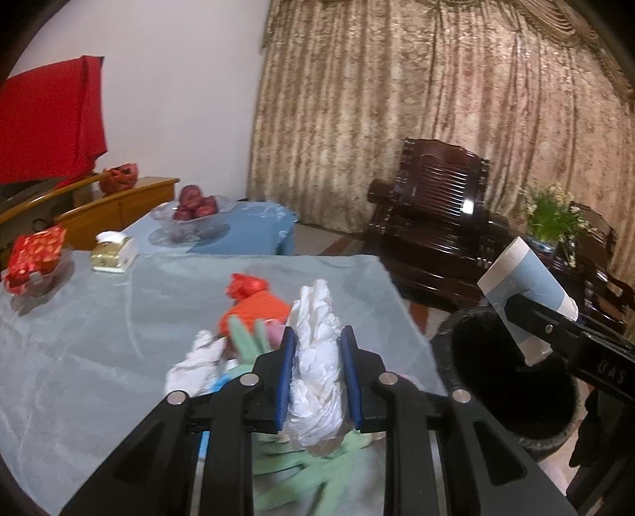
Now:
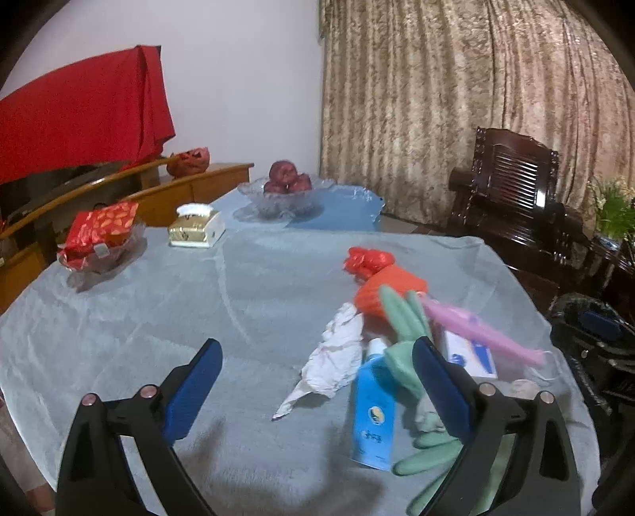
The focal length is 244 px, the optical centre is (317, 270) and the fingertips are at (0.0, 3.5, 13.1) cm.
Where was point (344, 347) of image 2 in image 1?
[197, 367]
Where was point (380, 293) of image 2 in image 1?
[228, 322]
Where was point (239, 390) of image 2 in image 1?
[135, 397]
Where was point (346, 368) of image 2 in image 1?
[201, 384]
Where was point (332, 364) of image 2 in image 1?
[187, 380]
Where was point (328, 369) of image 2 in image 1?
[183, 384]
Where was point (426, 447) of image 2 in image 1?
[269, 455]
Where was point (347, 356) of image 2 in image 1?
[201, 374]
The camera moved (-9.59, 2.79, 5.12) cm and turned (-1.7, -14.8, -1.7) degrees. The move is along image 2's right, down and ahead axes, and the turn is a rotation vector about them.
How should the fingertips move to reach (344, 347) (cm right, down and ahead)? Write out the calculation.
Same point in image 1: (197, 367)
Lens distortion: too large to triangulate
Depth: about 20.9 cm
Right of the camera: about 2.4 cm
Down from the camera: about 6.9 cm
Offset = (right, down, depth) - fingertips = (2.4, 6.9, 20.9) - (0.0, 3.5, 13.1) = (2.4, 3.4, 7.8) cm
Between the fingers? no
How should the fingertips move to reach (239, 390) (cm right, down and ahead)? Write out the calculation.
Same point in image 1: (135, 397)
Lens distortion: too large to triangulate
Depth: about 21.3 cm
Right of the camera: about -7.8 cm
Down from the camera: about 12.0 cm
Offset = (right, down, depth) - fingertips = (-7.8, 12.0, 21.3) - (0.0, 3.5, 13.1) = (-7.8, 8.5, 8.2) cm
Between the fingers? no
